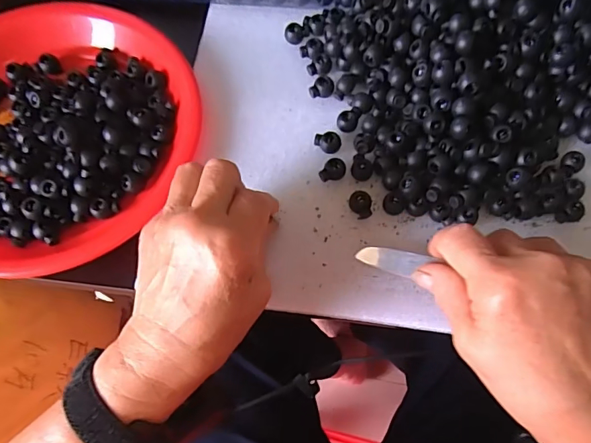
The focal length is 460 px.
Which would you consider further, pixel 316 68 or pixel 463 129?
pixel 316 68

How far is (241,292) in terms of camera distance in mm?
247

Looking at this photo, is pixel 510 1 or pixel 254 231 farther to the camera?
pixel 510 1

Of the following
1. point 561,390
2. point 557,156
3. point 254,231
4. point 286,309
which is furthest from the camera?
point 557,156

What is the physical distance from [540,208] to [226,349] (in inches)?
9.14

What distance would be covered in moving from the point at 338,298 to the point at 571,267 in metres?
0.14

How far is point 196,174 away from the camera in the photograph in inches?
11.16

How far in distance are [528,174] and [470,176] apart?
0.135ft

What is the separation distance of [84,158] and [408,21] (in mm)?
256

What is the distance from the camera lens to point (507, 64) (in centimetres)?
33.0

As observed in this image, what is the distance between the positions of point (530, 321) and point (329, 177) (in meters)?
0.17

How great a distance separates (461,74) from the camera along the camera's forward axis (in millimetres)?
321

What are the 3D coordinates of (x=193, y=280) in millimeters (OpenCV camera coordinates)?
(-52, 32, 239)

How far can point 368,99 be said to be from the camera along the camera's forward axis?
0.36m

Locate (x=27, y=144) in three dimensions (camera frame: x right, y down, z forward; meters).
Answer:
(-0.197, -0.054, 0.364)

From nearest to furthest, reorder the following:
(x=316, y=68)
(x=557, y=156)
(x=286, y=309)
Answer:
(x=286, y=309) → (x=557, y=156) → (x=316, y=68)

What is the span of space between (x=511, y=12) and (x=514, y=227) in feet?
0.49

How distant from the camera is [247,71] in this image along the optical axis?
0.39 meters

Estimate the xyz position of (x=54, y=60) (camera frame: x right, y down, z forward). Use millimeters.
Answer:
(-195, -127, 410)

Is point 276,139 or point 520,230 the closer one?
point 520,230

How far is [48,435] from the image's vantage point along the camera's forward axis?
0.24 metres

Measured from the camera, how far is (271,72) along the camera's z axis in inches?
15.31

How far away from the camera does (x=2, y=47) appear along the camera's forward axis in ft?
1.34
